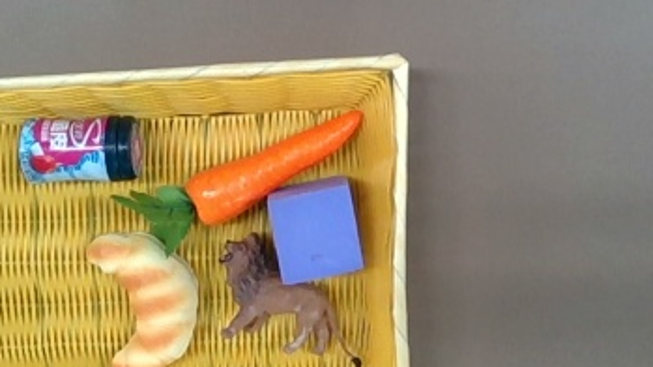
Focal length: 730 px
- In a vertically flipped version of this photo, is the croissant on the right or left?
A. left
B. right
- A.
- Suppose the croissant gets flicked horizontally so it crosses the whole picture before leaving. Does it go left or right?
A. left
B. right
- B.
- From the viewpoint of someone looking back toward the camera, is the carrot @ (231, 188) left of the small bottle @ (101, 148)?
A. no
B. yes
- B.
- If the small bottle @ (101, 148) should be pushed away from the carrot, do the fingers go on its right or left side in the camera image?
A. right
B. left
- A.
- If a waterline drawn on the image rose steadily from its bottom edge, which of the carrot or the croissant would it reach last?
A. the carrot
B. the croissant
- A.
